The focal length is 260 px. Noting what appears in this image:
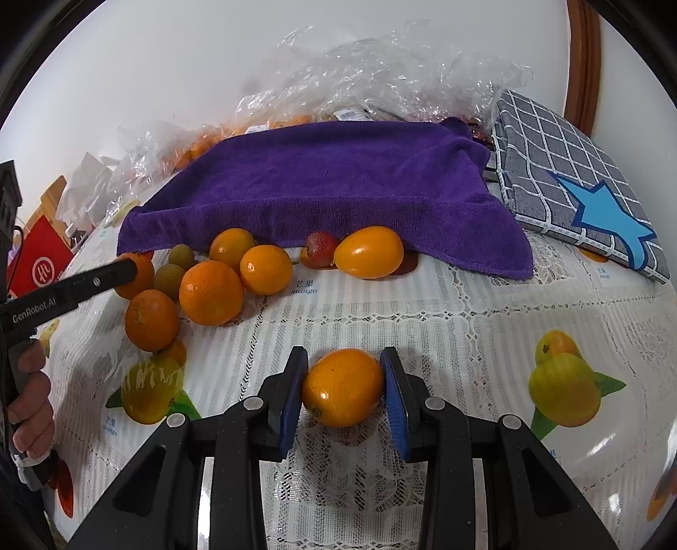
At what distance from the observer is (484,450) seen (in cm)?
6.0

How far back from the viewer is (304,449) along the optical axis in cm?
10.0

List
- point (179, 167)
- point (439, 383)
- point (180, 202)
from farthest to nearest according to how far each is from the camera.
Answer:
1. point (179, 167)
2. point (180, 202)
3. point (439, 383)

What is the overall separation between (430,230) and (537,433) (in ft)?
0.436

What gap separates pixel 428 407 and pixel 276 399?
0.050 m

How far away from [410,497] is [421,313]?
9.8 centimetres

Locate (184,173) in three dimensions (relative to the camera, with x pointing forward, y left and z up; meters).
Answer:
(0.269, 0.205, 0.147)

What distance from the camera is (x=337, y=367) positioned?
0.329 ft

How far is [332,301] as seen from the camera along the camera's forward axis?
0.156 meters

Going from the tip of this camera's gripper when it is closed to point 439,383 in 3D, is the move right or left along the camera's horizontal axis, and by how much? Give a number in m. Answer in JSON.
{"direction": "right", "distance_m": 0.047}

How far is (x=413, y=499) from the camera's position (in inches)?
3.09

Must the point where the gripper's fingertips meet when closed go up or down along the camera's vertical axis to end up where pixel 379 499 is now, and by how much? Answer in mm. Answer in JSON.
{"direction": "down", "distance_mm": 52}

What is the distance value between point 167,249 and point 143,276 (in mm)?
65

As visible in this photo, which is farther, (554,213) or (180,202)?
(180,202)

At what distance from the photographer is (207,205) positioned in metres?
0.182

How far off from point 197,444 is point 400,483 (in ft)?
0.263

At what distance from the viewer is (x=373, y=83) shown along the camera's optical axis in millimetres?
319

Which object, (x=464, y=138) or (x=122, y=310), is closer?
(x=122, y=310)

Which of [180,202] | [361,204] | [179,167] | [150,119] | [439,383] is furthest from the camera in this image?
[150,119]

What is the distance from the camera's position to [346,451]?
0.322 ft

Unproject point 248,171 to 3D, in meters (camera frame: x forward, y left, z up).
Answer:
(0.297, 0.121, 0.149)

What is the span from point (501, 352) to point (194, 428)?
0.146 metres

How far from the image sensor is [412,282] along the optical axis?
160mm

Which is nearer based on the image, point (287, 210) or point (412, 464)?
point (412, 464)

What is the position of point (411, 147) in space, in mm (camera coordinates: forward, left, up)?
(277, -83, 169)

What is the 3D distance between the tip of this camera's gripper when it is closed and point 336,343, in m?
0.011

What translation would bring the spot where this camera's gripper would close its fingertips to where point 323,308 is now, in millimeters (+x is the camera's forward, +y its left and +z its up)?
(25, 13, 24)
